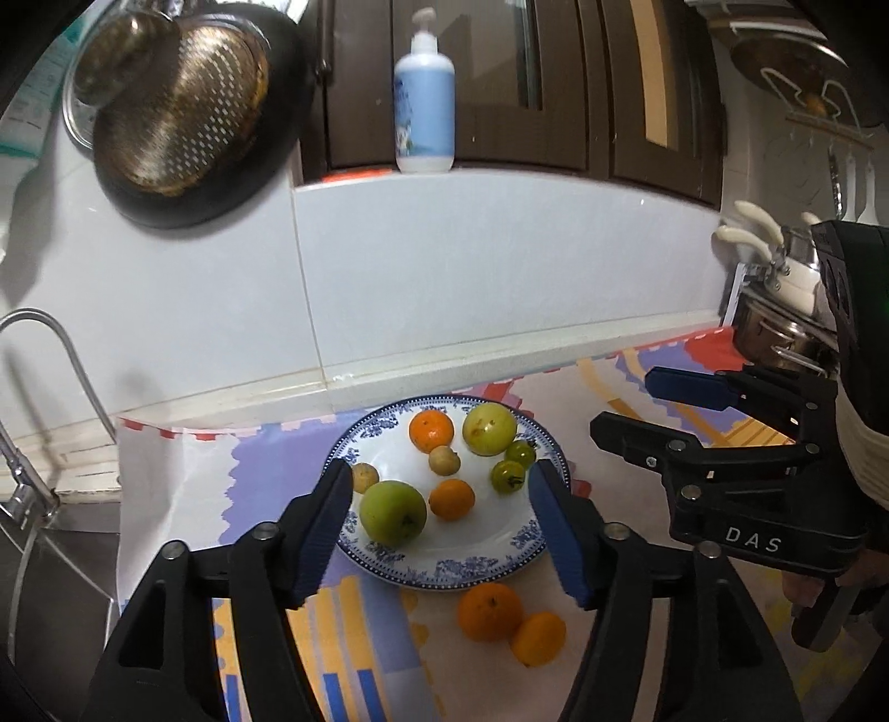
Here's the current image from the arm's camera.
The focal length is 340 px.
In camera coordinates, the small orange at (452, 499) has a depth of 24.6 centimeters.
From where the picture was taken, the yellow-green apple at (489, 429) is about 29.0 centimeters away.
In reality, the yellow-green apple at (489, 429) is 4.9 centimeters wide.
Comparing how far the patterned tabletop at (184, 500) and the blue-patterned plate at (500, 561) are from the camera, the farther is the patterned tabletop.
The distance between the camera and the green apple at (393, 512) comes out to 21.9 centimeters.
